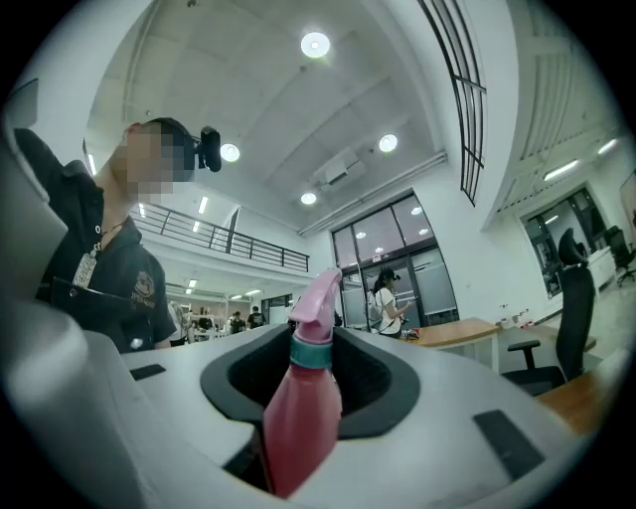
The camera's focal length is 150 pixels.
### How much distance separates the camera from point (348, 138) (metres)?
3.35

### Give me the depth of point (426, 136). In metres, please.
2.96

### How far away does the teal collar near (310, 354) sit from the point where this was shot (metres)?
0.09

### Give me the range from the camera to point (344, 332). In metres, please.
0.09

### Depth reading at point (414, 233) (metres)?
3.84

